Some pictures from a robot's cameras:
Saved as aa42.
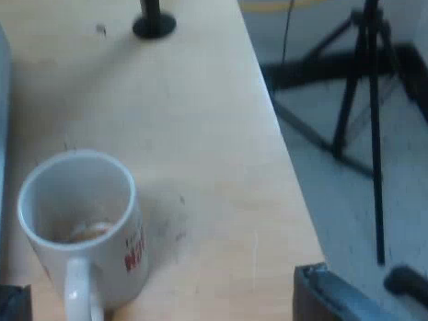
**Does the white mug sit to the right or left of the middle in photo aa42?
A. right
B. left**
B

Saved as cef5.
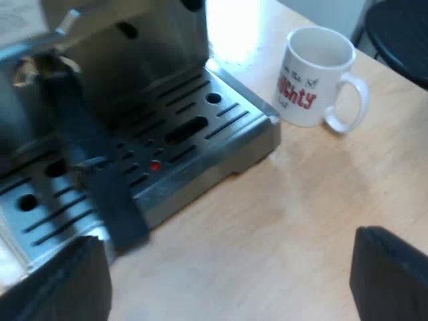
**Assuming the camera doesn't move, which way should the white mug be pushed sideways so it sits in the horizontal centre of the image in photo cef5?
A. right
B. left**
B

